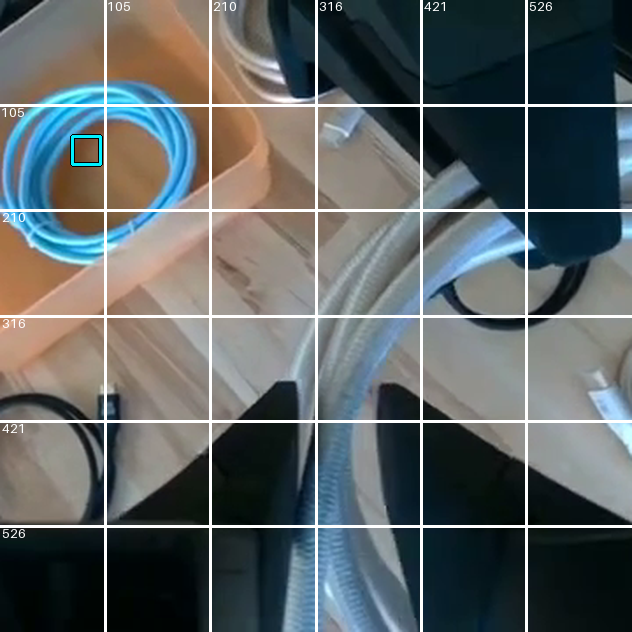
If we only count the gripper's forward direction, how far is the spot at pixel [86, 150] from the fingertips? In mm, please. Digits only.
348
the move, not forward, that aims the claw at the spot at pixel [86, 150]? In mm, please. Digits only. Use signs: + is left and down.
[+166, -31]
